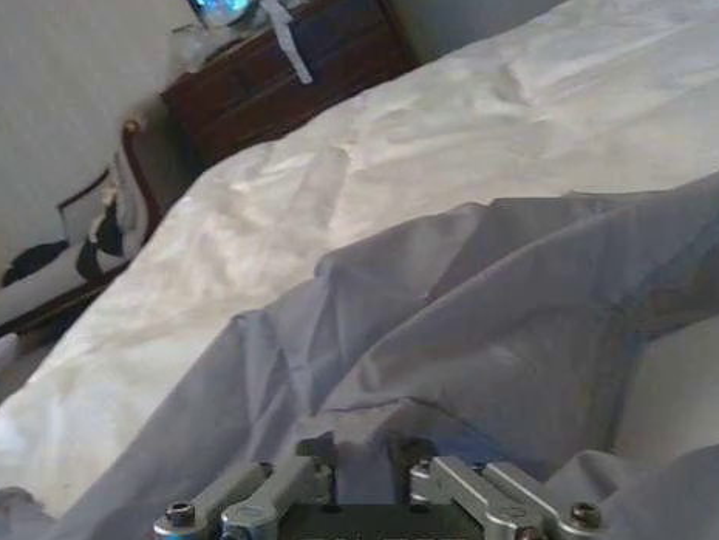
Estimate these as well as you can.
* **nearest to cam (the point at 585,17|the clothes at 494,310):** the clothes at 494,310
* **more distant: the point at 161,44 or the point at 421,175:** the point at 161,44
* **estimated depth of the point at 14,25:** 331.5 centimeters
